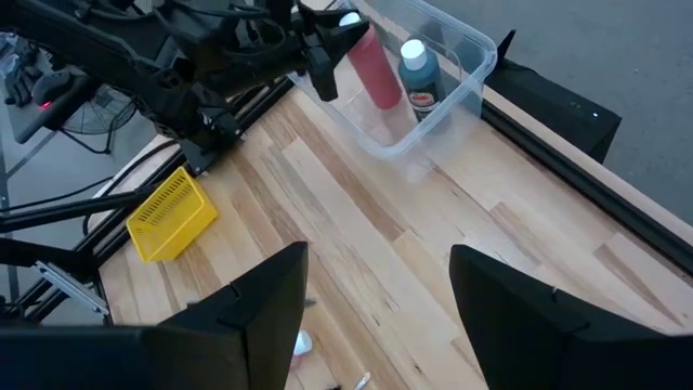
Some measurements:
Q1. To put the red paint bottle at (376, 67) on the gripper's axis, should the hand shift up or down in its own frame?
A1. Up

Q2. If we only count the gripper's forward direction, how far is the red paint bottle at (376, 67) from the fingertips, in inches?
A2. 17 inches

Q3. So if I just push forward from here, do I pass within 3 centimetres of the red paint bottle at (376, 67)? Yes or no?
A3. No

